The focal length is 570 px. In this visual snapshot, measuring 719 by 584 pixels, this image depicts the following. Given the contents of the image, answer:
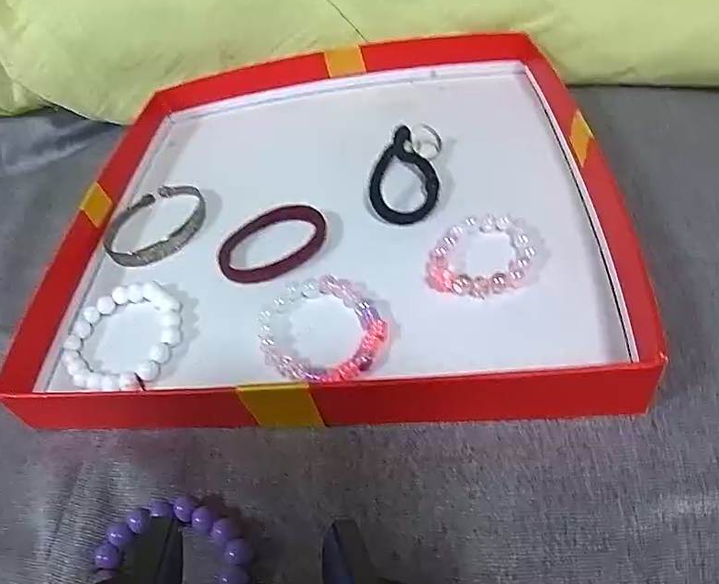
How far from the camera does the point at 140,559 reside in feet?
0.297

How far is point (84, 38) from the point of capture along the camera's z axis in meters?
0.359

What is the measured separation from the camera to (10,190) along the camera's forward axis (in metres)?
0.423

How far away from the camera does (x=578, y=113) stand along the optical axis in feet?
0.836

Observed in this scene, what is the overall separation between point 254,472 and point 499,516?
86 millimetres

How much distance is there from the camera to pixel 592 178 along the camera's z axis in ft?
0.791

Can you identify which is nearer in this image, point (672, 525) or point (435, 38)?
point (672, 525)

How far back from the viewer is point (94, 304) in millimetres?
270

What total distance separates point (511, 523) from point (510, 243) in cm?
12.1

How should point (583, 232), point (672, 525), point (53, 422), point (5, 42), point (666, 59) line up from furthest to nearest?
point (5, 42)
point (666, 59)
point (583, 232)
point (53, 422)
point (672, 525)

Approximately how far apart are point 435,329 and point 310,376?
2.01 inches

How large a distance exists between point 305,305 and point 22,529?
0.153 meters

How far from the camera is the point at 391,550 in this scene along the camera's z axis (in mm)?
161

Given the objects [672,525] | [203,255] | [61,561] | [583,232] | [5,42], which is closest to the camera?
[672,525]

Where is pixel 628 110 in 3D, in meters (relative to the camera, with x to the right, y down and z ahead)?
(0.175, -0.120, 0.320)

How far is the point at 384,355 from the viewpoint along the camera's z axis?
0.211 meters

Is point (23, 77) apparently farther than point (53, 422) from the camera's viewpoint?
Yes

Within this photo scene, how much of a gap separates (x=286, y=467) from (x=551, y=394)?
0.094 metres

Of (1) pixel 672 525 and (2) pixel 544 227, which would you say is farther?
(2) pixel 544 227

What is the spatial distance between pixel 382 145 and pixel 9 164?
0.390 metres

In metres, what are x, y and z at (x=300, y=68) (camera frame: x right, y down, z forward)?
(-0.034, -0.156, 0.368)

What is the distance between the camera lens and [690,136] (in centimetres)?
29.7

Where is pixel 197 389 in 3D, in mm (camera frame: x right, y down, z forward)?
(-55, 33, 183)
